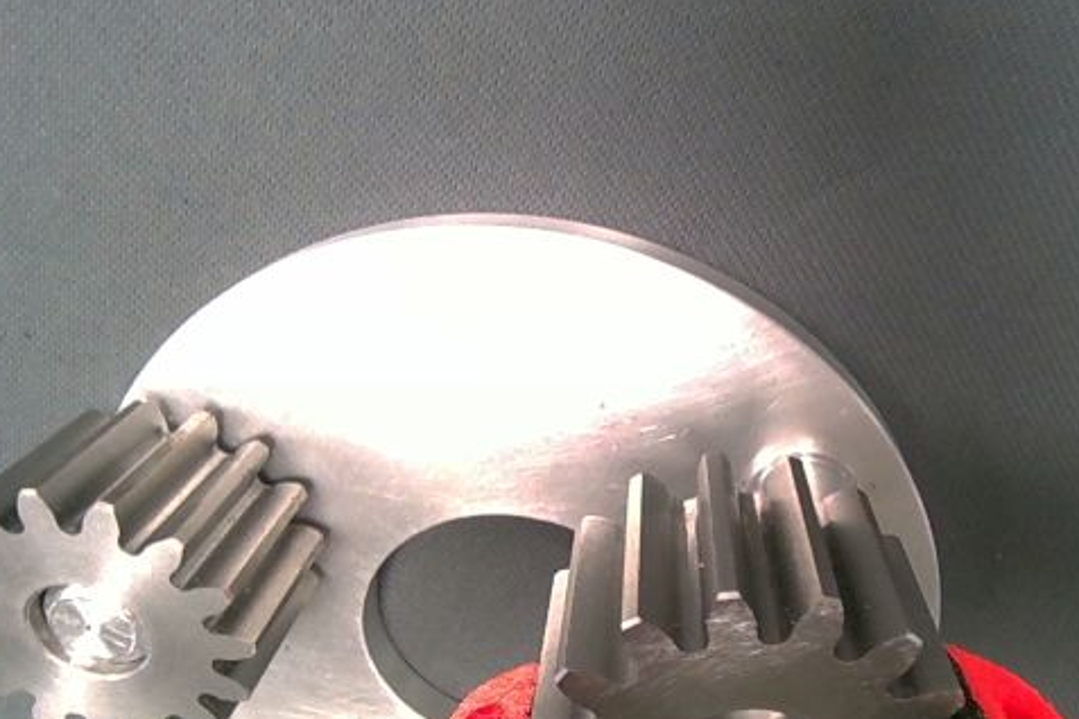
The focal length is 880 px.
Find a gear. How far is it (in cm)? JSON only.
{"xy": [127, 575], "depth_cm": 10.4}
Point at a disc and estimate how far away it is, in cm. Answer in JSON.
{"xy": [444, 369], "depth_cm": 12.0}
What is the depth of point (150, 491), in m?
0.108
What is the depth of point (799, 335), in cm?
11.9
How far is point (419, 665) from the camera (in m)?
0.158
